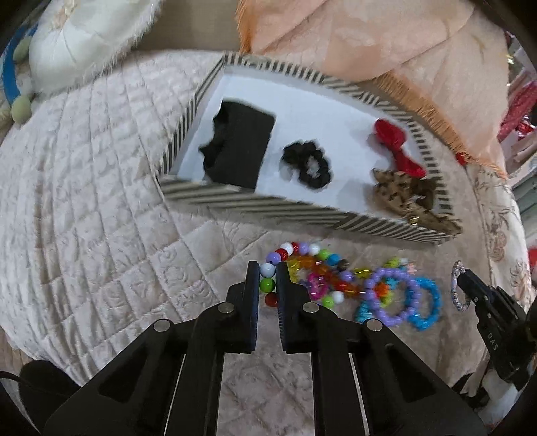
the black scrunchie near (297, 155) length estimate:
49 mm.
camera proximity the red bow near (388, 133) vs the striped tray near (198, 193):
The striped tray.
